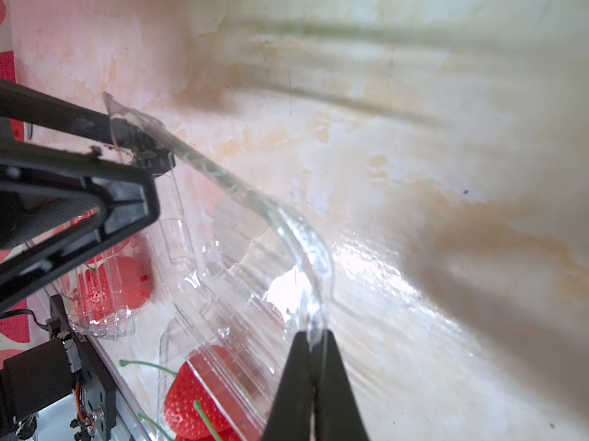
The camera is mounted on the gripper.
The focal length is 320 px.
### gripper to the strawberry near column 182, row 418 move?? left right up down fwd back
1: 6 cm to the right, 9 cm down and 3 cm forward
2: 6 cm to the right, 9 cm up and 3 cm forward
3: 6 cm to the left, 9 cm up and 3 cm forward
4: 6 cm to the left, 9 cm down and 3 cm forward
4

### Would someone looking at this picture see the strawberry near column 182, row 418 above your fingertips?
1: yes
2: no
2

